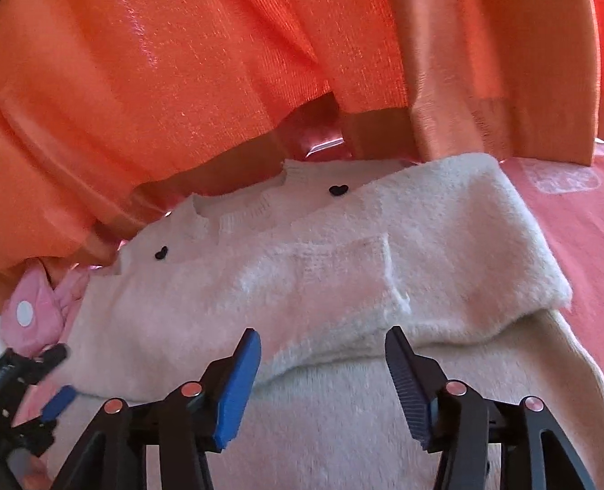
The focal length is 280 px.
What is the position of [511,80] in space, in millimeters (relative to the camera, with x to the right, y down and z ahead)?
(212, -179, 192)

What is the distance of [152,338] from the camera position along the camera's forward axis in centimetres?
23.3

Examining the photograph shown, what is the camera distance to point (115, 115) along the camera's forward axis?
240mm

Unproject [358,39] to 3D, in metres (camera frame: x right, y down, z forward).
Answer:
(0.049, -0.198, 0.210)

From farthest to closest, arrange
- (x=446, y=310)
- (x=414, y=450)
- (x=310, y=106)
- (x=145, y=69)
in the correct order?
(x=310, y=106), (x=145, y=69), (x=446, y=310), (x=414, y=450)

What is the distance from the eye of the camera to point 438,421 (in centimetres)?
6.0

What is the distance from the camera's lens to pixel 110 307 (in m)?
0.294

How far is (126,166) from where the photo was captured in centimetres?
29.8

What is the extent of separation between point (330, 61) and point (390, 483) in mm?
332

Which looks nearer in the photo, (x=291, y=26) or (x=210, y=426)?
(x=210, y=426)

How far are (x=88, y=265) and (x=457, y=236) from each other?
527 millimetres

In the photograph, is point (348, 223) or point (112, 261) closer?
point (348, 223)

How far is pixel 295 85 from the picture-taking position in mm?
281

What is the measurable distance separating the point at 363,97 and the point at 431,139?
8.2 cm

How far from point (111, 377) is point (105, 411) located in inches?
9.16

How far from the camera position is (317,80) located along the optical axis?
278 millimetres

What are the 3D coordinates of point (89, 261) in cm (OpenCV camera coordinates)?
(-36.0, 2.1, 37.0)

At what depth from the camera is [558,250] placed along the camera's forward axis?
14.6 cm

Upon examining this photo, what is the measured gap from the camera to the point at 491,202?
7.59 inches

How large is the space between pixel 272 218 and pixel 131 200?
0.225 meters

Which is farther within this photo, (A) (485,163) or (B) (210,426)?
(A) (485,163)

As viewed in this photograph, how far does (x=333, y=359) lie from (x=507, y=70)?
1.046ft

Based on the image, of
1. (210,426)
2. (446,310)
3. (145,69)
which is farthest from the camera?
(145,69)
